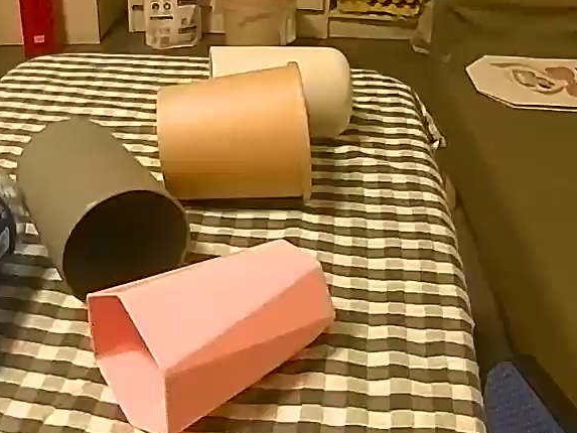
If the wrist camera rolled 180 degrees about its lens axis, on which side of the grey cup seen at [87, 190] would the brown paper cup seen at [232, 136] appear, right or left? left
From the camera's perspective, is 'to the left of the brown paper cup seen at [232, 136]' a wrong description of where the grey cup seen at [87, 190] is? no
